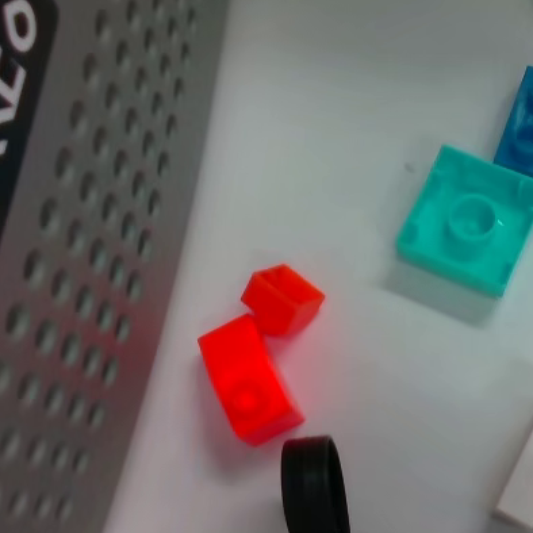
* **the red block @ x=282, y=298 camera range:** 21.4 cm
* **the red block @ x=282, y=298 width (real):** 1.9 cm
